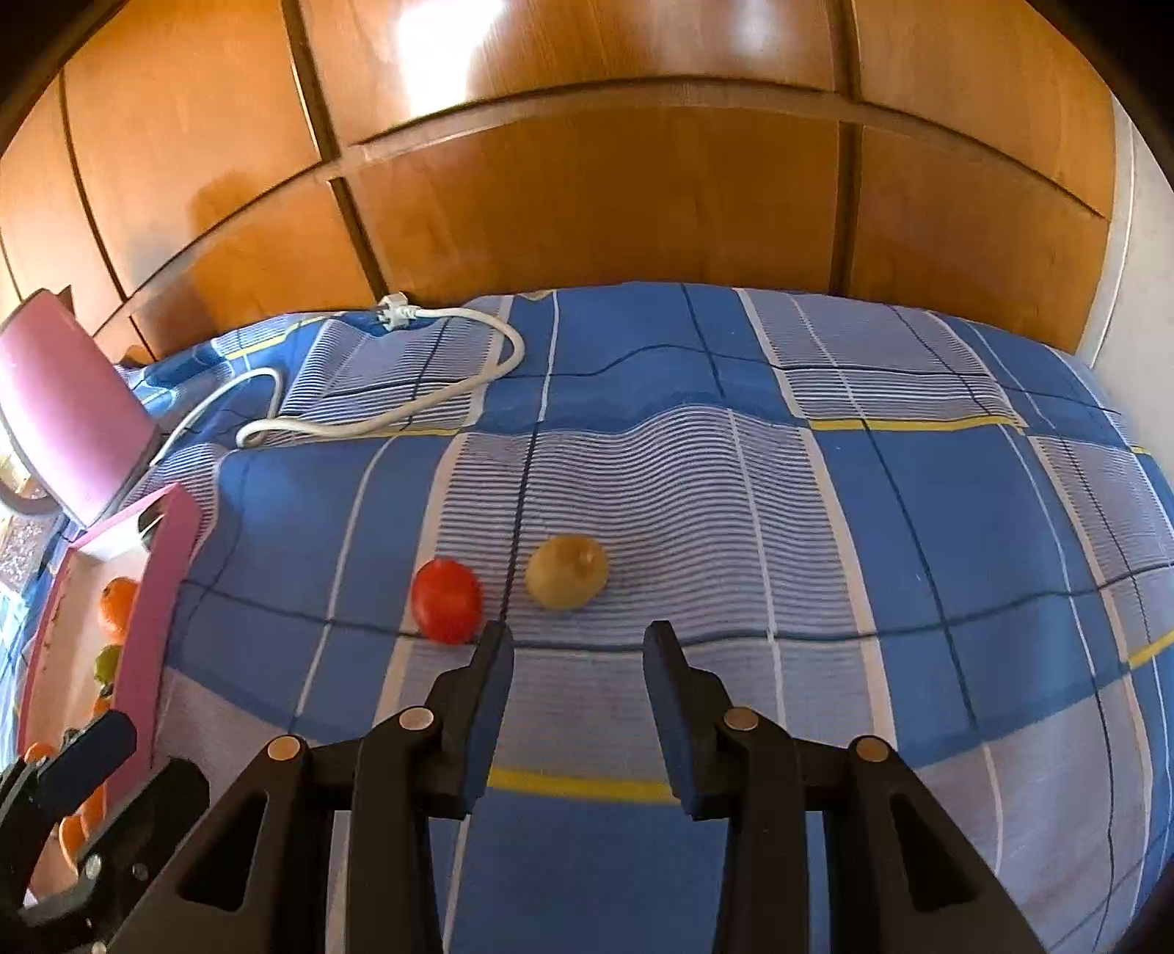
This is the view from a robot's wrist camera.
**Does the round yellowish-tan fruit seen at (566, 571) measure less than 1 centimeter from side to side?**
No.

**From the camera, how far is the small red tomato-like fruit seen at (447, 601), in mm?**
Roughly 144 millimeters.

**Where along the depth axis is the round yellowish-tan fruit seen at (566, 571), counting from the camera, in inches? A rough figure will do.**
Roughly 6 inches.

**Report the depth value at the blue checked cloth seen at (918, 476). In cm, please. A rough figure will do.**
Roughly 16 centimeters.

